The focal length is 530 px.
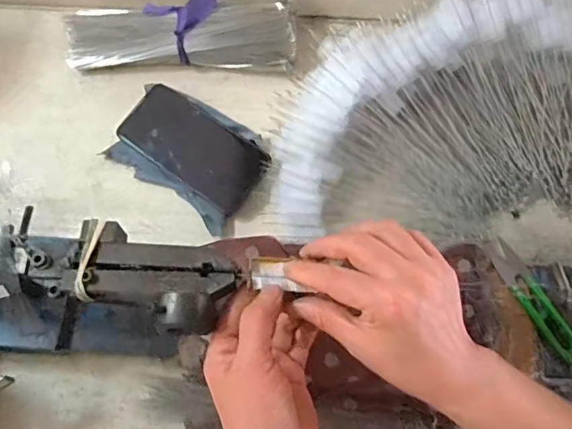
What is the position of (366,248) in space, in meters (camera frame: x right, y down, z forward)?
(0.051, 0.022, 0.335)

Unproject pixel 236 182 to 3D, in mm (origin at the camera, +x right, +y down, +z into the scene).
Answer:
(-52, -34, 554)

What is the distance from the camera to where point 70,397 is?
48.2 centimetres

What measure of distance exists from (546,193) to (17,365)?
1.799ft

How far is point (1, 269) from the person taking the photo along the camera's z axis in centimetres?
35.5

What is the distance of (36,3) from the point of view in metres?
0.644

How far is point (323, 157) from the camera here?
0.523 metres

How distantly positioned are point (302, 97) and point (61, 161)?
0.272m

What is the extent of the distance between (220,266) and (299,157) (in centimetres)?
19.6

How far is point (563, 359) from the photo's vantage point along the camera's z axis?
45.1 centimetres

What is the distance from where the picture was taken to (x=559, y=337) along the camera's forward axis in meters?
0.456

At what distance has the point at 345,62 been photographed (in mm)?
523

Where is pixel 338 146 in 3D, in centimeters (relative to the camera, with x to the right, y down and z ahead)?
(5.2, -6.8, 52.5)

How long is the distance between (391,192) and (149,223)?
0.828ft

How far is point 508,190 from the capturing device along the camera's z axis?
55.6 centimetres

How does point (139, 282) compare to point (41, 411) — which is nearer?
point (139, 282)

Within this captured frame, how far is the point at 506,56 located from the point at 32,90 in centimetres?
53.0

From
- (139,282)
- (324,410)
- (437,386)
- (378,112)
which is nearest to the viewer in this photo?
(437,386)

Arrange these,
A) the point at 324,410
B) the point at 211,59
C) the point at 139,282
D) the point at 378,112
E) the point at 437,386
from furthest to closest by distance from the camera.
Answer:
1. the point at 211,59
2. the point at 378,112
3. the point at 324,410
4. the point at 139,282
5. the point at 437,386

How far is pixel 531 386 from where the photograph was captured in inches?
13.31

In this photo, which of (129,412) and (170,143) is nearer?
(129,412)

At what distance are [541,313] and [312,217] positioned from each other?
220mm

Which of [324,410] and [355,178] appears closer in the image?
[324,410]
